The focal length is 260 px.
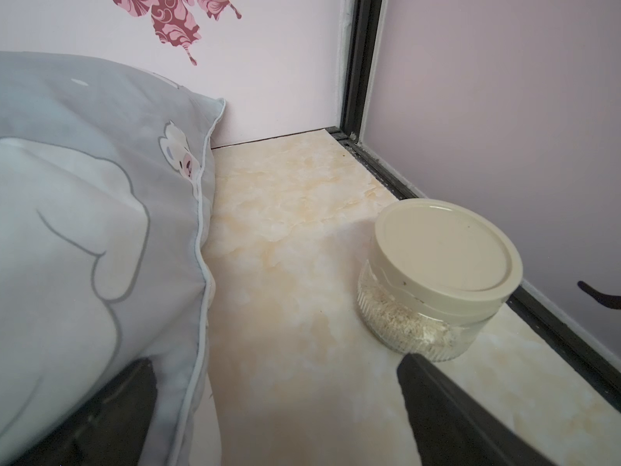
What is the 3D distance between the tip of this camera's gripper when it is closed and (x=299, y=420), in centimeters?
9.1

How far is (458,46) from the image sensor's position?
1.002 feet

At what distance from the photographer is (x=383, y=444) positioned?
6.30 inches

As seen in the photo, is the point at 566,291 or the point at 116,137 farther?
the point at 566,291

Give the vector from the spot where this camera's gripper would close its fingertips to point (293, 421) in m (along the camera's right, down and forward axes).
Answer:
(-0.001, 0.060, 0.069)

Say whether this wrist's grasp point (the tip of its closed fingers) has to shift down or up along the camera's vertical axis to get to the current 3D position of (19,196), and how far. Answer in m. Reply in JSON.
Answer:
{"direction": "up", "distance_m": 0.060}

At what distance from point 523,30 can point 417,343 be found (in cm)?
26.9

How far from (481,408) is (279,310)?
0.164 meters

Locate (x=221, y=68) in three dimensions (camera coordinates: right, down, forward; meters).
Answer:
(-0.139, -0.238, 0.386)

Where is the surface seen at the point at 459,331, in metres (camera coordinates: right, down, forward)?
(0.087, 0.054, 0.168)

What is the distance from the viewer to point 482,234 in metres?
0.184

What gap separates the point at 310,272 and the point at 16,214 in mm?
203

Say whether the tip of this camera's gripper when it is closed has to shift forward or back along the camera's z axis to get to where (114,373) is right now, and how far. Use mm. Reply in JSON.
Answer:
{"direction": "back", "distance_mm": 22}

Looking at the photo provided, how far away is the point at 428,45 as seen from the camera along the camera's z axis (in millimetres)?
341

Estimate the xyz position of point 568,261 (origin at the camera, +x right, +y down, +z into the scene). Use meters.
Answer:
(0.233, 0.024, 0.268)

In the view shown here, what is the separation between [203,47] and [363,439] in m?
0.461

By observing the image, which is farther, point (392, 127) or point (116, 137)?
point (392, 127)

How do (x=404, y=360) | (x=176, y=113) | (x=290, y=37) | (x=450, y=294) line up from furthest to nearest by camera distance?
(x=290, y=37)
(x=176, y=113)
(x=450, y=294)
(x=404, y=360)

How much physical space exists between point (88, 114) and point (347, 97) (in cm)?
42.2

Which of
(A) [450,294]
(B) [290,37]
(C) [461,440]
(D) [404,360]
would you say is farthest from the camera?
(B) [290,37]

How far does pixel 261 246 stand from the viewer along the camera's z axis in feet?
0.887

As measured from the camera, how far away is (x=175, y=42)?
0.347 meters

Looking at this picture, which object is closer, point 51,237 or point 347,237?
point 51,237

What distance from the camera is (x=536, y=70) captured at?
24.9 cm

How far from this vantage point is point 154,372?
9.2cm

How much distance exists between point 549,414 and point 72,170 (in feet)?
0.946

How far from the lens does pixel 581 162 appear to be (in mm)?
241
